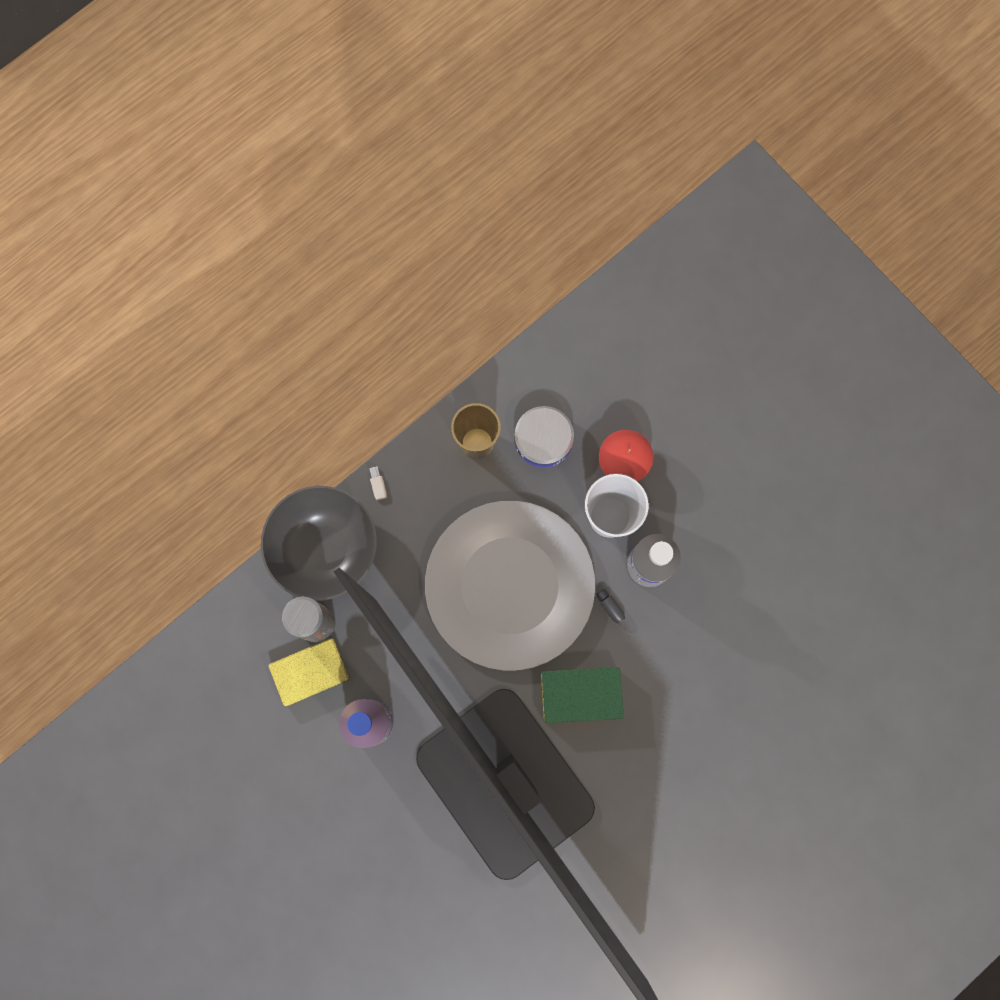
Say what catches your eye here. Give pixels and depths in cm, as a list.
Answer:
- cup [476, 429]: 172.8 cm
- plate [509, 585]: 168.9 cm

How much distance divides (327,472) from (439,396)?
30.4 cm

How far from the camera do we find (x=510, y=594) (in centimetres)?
168.7

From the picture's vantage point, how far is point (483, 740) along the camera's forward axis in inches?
64.80

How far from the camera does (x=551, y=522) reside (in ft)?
5.555

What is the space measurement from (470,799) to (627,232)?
155.6 cm

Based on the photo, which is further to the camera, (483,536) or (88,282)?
(88,282)

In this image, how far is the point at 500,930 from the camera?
5.289ft

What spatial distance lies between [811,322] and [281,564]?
33.57 inches

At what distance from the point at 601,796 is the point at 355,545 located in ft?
1.616

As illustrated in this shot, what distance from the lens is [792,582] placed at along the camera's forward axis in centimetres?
169.4

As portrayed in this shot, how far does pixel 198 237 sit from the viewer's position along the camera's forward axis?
9.005 ft

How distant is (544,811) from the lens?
5.346ft

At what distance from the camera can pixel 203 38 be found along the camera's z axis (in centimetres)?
283.1

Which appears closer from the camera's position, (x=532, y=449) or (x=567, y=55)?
(x=532, y=449)

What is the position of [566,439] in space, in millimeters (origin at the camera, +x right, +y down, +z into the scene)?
(95, -86, 1694)

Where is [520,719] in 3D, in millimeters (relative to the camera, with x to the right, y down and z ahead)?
(29, 305, 1651)

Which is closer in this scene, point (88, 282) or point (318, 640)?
point (318, 640)
